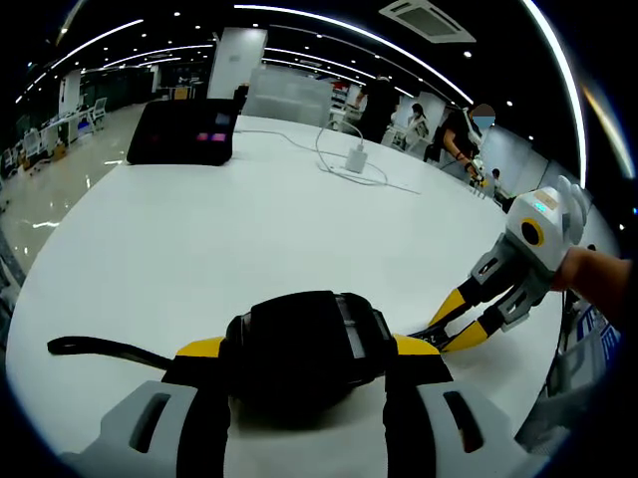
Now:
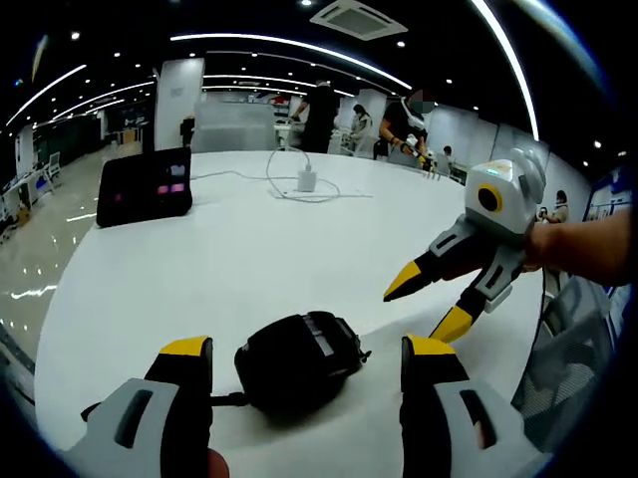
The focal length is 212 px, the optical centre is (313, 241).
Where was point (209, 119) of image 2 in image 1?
[265, 89]
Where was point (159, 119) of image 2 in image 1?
[214, 81]
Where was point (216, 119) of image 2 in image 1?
[272, 90]
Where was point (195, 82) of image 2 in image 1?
[256, 52]
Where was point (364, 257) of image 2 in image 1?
[403, 251]
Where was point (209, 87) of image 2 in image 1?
[270, 59]
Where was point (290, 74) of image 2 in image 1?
[353, 62]
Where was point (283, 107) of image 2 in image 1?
[341, 93]
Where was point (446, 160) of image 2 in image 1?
[492, 183]
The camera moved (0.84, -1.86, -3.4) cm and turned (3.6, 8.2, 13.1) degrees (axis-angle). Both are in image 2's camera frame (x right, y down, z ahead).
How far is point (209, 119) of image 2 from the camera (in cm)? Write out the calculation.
Same point in image 1: (265, 89)
Lens distortion: too large to triangulate
Depth ≈ 86.9 cm
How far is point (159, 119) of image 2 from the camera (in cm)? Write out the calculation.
Same point in image 1: (214, 81)
Lens distortion: too large to triangulate
Depth ≈ 328.2 cm
